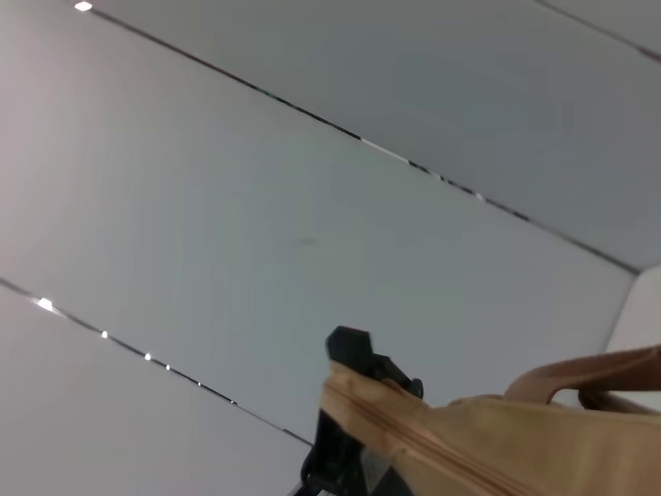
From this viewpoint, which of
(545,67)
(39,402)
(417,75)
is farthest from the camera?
(39,402)

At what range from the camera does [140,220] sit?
32.72 inches

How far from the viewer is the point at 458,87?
0.66 m

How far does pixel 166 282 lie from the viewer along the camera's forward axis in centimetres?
82.0

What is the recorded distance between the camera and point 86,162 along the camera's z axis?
33.02 inches

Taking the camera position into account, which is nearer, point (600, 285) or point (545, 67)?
point (545, 67)

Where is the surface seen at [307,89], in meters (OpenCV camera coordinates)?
(-0.039, -0.206, 0.805)

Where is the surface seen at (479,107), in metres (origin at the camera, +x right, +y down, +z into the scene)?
(0.152, -0.151, 0.670)

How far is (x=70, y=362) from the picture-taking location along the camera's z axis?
0.80m

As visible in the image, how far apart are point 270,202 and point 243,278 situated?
0.11 metres

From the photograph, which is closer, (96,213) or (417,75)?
(417,75)

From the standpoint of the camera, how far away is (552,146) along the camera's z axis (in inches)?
26.43

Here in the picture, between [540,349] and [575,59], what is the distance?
1.383 feet

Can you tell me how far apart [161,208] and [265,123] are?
18.2 cm

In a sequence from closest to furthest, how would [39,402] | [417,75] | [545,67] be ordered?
[545,67] → [417,75] → [39,402]

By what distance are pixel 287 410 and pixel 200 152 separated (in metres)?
0.36

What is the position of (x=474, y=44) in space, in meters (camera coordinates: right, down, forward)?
(0.127, -0.190, 0.583)

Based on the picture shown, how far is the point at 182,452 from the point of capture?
2.575 ft

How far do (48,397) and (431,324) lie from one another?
0.49 m

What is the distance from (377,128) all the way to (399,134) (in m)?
0.03

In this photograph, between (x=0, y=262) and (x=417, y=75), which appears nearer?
(x=417, y=75)

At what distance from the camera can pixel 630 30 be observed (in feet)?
1.58

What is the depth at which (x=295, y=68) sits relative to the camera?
0.77 m
